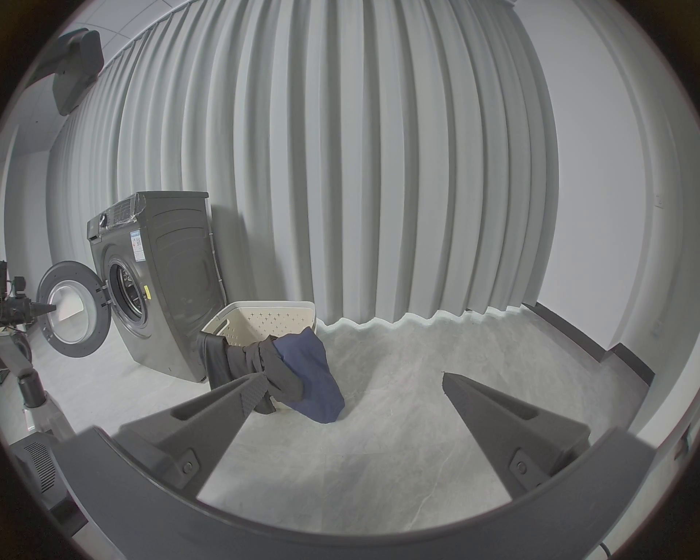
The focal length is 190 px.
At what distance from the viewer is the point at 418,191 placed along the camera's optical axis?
94.5 cm

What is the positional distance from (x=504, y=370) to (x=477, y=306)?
21.23 inches

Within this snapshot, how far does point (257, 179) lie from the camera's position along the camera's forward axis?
89.0 cm

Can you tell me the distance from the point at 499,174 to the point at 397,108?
0.68 m

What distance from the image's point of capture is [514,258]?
102.1 centimetres

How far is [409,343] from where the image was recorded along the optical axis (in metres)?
1.01

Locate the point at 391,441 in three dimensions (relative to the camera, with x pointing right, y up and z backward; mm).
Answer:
(140, -553, -513)

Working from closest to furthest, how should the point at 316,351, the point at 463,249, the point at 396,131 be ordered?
the point at 316,351, the point at 396,131, the point at 463,249

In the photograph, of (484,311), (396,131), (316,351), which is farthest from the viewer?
(484,311)

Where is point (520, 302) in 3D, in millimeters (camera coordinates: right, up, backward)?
(1317, -184, -1155)

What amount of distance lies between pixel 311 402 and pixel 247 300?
2.826ft

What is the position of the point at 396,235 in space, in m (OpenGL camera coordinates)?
(0.248, 0.234, -0.986)

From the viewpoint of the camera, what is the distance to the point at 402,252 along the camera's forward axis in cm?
100.9

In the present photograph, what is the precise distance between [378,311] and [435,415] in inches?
27.40

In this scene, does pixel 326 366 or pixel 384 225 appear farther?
pixel 384 225

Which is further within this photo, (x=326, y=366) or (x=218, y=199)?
(x=218, y=199)

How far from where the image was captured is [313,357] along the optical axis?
1.710ft

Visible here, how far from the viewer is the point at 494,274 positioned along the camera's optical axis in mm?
1062

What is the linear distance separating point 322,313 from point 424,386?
708 mm

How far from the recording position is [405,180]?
87.4 centimetres

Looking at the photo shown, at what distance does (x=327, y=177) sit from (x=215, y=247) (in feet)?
2.40

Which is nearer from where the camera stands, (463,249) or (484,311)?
(463,249)

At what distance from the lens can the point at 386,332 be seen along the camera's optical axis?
112.7 cm
